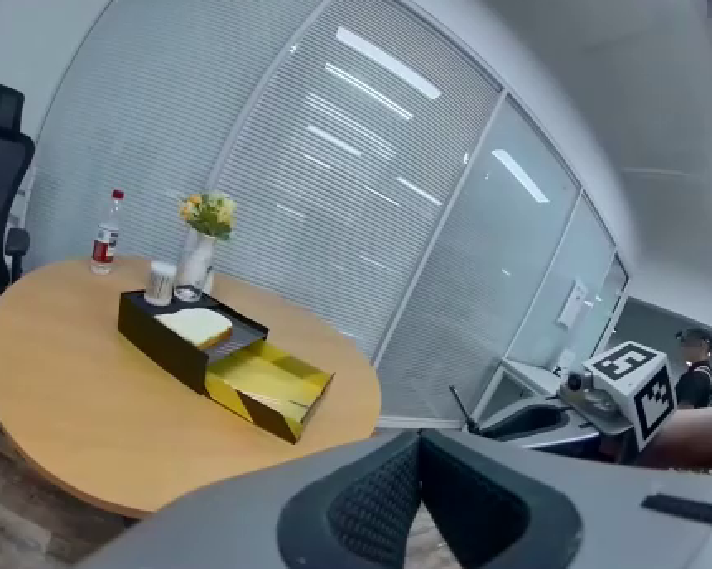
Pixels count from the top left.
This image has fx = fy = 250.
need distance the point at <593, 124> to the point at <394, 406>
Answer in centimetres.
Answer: 301.7 cm.
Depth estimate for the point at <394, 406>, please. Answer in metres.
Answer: 1.590 m.
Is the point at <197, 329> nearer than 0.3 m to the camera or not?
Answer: No.
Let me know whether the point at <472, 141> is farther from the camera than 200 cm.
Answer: No.
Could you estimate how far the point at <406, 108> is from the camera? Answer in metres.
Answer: 1.128 m.
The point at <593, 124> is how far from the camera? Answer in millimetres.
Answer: 1439 mm.
